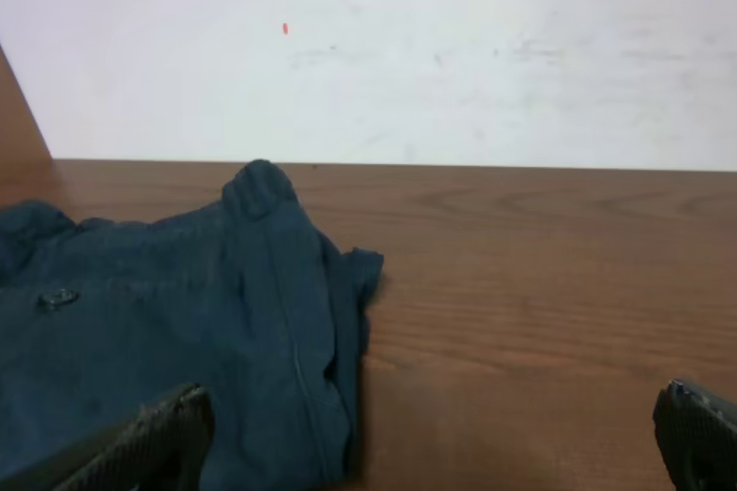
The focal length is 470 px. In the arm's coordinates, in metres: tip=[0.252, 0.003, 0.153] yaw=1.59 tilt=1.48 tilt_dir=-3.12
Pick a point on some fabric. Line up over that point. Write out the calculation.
Fabric: at (211, 297)
Spot straight below the gripper: below the picture
Error right in the picture ≈ -0.132 m
Error up in the picture ≈ 0.157 m
Picture right, in the arm's axes = (cos(yaw), sin(yaw)) = (cos(1.59), sin(1.59)) = (-0.019, 1.000)
Picture up, in the arm's axes = (-sin(yaw), cos(yaw)) = (-1.000, -0.019)
Move = error right * picture right + error up * picture up = -0.132 * (-0.019, 1.000) + 0.157 * (-1.000, -0.019) = (-0.154, -0.135) m
New position = tip + move = (0.252, 0.003) + (-0.154, -0.135) = (0.098, -0.132) m
Distance to move = sqrt((-0.154)^2 + (-0.135)^2) = 0.205 m
Lined up before moving (within 0.02 m)? 0.205 >= 0.02, so no
